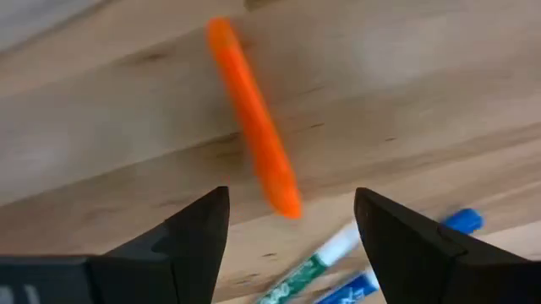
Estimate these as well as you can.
Prompt: Let's figure out how wide the orange marker at (273, 167) is. Use a full sentence.
Response: Edge to edge, the orange marker at (273, 167) spans 0.5 in.

Prompt: Who is nearer to the camera, the orange marker at (273, 167) or the green marker at (342, 243)? Use a full sentence.
Response: Of the orange marker at (273, 167) and the green marker at (342, 243), the camera is closer to the orange marker.

Prompt: Give me the longest visible dimension of the orange marker at (273, 167). Use a full sentence.
Response: The longest side of the orange marker at (273, 167) is approximately 3.7 in.

